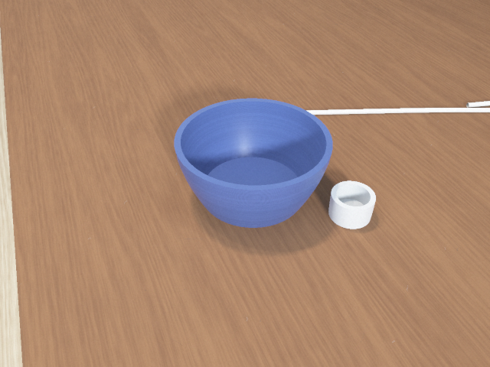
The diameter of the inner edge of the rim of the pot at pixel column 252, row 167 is 4.4 inches.
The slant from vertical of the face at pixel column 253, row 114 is 12 degrees.
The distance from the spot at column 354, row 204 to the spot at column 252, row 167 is 3.7 inches.
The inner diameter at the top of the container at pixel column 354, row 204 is 1.0 inches.
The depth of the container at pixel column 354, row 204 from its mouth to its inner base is 0.6 inches.
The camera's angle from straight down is 50 degrees.
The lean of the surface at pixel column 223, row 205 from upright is 17 degrees.
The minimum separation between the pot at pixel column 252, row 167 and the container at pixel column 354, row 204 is 0.5 inches.
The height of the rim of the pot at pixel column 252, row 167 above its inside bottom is 1.9 inches.
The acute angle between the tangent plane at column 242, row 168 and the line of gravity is 90 degrees.
